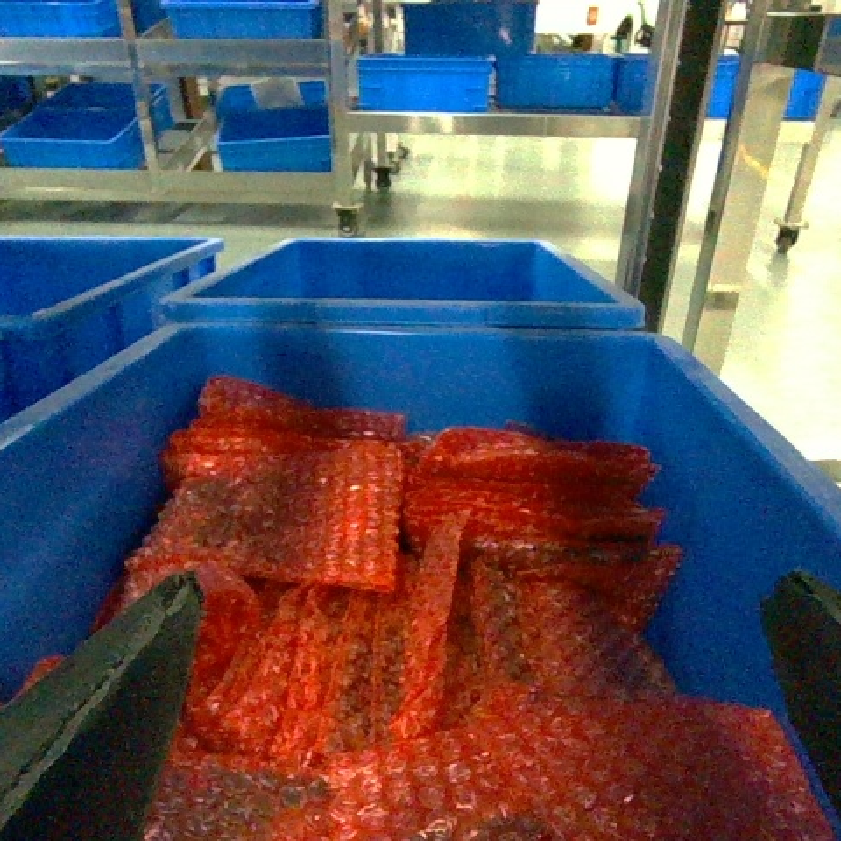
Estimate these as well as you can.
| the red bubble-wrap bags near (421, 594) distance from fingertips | 243 mm |
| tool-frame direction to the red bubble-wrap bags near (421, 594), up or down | down |
